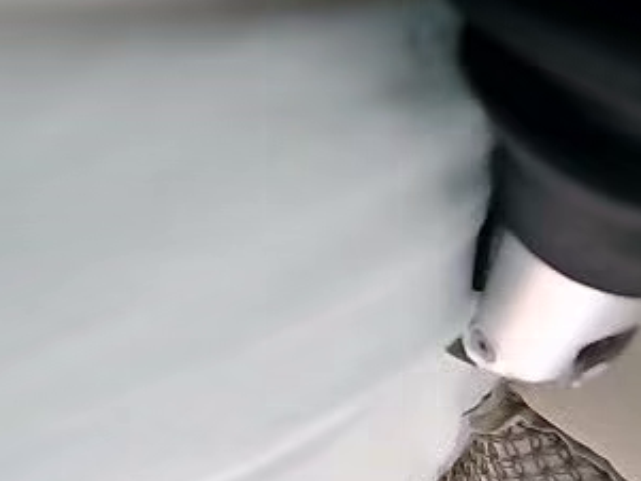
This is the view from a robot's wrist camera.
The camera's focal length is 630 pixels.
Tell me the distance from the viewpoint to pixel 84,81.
0.094 meters.
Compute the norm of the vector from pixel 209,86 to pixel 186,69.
0.006 meters.
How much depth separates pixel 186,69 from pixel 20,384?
0.037 meters.
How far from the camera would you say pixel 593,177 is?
0.097 meters.
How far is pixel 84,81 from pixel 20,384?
0.075 meters.
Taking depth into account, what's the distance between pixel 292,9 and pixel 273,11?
0.003 meters.
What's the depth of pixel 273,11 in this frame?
0.097 meters.
